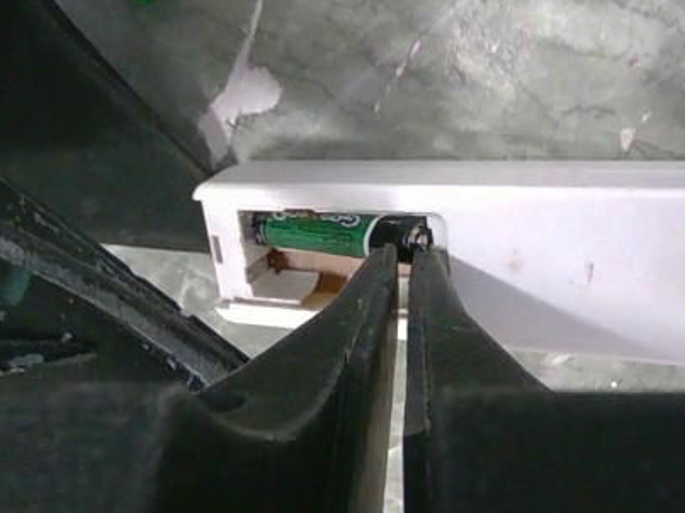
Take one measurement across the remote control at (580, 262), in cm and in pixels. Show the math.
Actual size ~ 3.7 cm
Edges: (577, 352), (584, 162)
Size in the image = sqrt((584 - 577)**2 + (352 - 162)**2) = 190 px
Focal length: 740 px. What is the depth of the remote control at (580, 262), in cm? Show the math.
Depth = focal length * actual size / size in the image = 740 * 3.7 / 190 = 14.4 cm
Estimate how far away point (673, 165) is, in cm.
13.9
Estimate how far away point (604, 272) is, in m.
0.137
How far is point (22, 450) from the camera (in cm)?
3.2
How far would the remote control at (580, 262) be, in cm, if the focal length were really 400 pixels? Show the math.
Depth = focal length * actual size / size in the image = 400 * 3.7 / 190 = 7.8 cm
